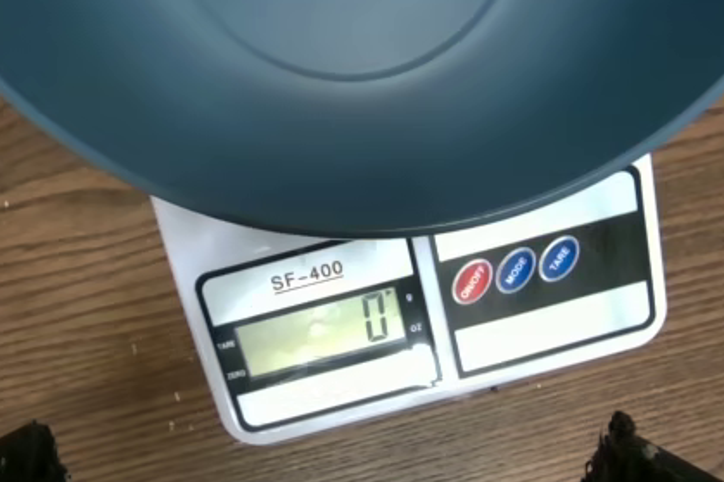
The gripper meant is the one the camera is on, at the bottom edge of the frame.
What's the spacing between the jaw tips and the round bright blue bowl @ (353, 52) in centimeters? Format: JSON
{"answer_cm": 10.8}

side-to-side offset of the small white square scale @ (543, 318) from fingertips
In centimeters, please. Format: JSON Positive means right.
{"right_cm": 6.8}

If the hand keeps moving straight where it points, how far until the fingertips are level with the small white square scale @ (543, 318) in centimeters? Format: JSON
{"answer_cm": 8.6}

